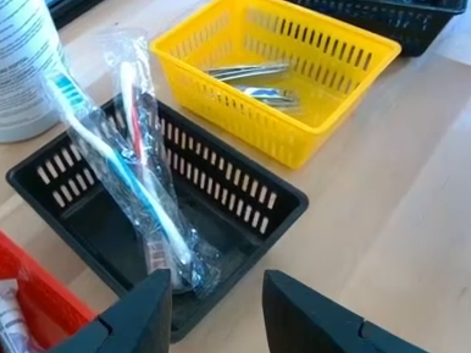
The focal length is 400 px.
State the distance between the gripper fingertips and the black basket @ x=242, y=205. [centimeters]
15.8cm.
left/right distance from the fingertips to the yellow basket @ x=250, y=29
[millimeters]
53mm right.
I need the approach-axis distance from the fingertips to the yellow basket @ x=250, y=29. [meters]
0.294m.
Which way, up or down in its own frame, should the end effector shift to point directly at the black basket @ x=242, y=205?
Down.
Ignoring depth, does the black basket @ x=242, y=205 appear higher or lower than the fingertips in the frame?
Higher.
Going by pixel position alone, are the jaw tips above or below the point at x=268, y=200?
Below.
